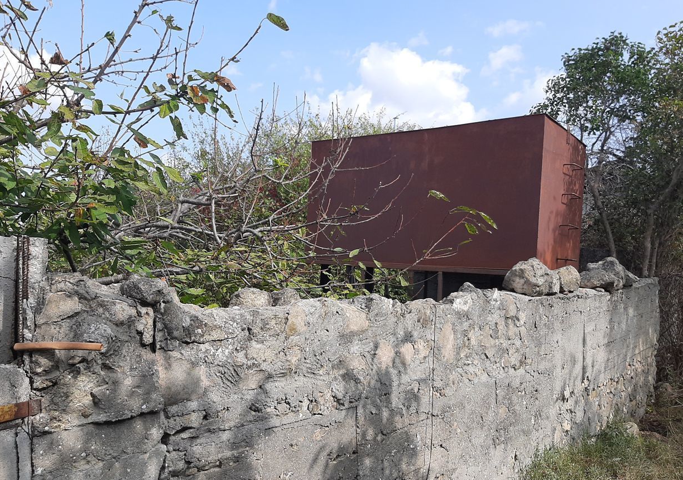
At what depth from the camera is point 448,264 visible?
6383 millimetres

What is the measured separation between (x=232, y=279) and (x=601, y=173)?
7955 millimetres

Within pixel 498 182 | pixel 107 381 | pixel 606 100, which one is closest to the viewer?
pixel 107 381

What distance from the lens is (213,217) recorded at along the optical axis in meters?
3.09

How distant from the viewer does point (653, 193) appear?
8.29 meters

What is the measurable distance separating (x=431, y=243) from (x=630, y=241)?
13.9 feet

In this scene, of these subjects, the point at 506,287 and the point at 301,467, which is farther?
the point at 506,287

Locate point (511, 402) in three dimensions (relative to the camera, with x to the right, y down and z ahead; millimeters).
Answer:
(1164, 1112, 3765)

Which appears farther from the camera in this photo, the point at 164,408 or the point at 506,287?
the point at 506,287

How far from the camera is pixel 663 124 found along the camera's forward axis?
26.8 ft

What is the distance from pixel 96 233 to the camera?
7.17ft

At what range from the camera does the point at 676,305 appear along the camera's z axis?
294 inches

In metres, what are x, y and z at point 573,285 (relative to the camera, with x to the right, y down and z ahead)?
(2.00, 0.39, 4.75)

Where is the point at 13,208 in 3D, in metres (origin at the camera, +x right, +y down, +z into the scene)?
(-1.18, -0.11, 2.00)

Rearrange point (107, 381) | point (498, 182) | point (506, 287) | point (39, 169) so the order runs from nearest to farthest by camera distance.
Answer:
point (107, 381)
point (39, 169)
point (506, 287)
point (498, 182)

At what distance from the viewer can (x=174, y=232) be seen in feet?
10.9

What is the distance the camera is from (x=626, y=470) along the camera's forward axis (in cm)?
436

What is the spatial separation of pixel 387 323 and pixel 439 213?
150 inches

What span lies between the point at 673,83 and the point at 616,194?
183 cm

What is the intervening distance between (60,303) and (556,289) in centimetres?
373

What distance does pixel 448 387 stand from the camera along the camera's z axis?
319 centimetres

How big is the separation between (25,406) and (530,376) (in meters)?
3.36

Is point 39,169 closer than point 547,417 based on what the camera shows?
Yes
